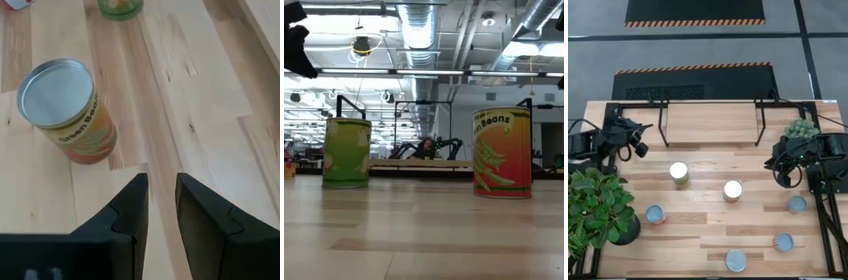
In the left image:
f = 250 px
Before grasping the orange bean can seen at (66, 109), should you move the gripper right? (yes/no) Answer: no
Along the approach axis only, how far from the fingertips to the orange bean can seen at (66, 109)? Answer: 4.1in
